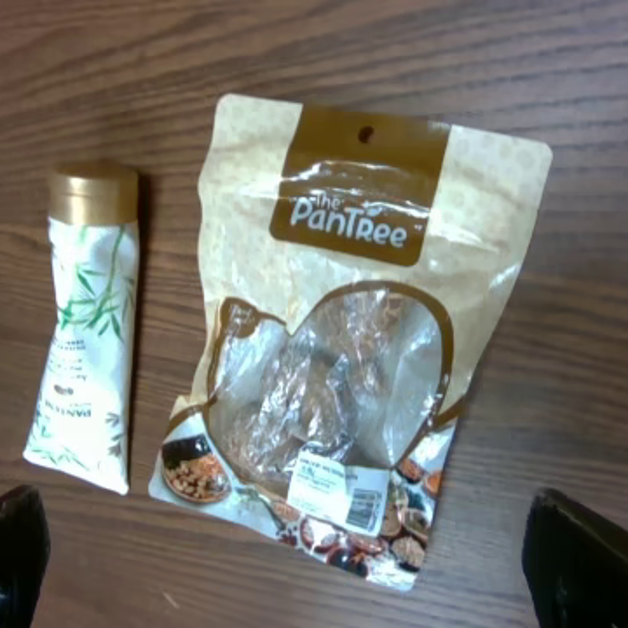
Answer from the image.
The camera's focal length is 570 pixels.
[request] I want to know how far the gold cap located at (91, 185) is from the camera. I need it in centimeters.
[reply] 29.3 centimeters, roughly.
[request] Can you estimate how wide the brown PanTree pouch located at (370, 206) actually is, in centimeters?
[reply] 14.1 centimeters wide.
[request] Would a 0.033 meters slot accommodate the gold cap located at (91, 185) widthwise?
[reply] nope
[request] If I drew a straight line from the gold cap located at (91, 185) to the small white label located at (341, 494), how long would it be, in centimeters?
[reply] I'd say 20.3 centimeters.
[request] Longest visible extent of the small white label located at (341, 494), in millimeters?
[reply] Approximately 47 millimeters.
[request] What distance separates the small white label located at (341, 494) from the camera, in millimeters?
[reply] The camera is 284 millimeters from the small white label located at (341, 494).
